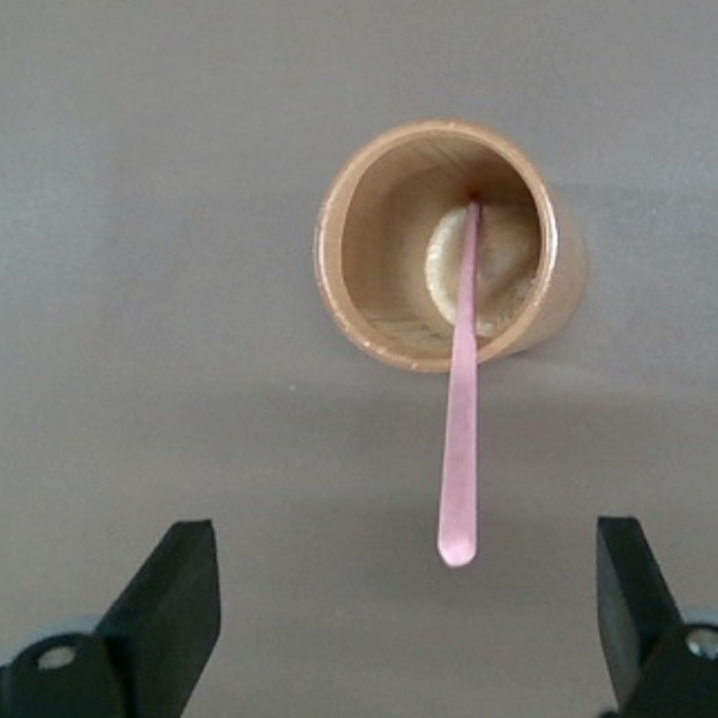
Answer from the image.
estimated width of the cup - 82 mm
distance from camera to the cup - 342 mm
